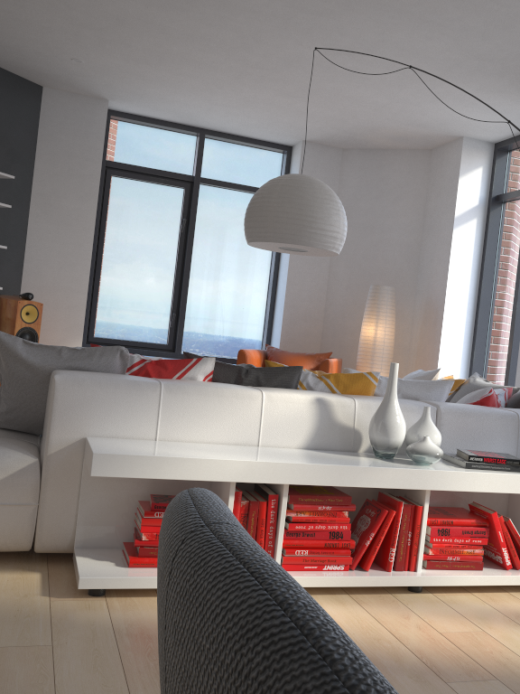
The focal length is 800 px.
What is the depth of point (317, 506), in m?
3.139
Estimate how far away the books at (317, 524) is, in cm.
315.1
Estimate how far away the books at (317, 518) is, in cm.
315.0
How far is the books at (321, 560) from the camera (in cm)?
313.1
